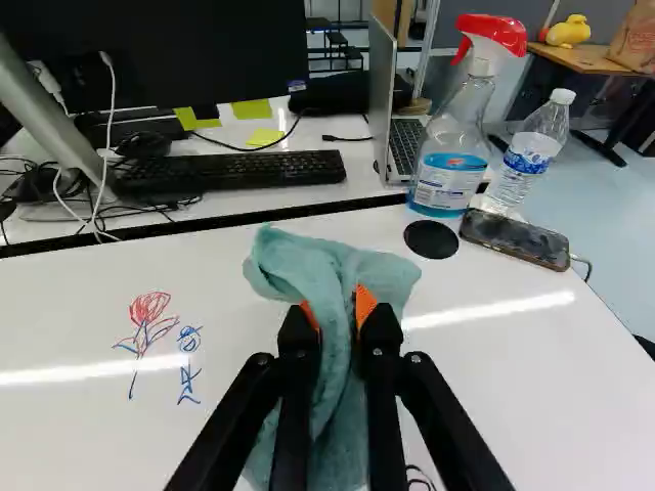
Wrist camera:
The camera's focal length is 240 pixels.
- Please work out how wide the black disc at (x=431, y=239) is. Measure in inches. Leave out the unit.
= 4
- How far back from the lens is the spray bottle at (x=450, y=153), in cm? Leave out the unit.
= 36
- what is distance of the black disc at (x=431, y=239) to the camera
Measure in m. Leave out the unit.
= 0.41
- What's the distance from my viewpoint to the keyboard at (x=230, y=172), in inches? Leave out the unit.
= 19
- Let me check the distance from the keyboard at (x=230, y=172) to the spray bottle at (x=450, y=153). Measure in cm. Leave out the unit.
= 40
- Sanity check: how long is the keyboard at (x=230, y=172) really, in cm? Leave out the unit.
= 44
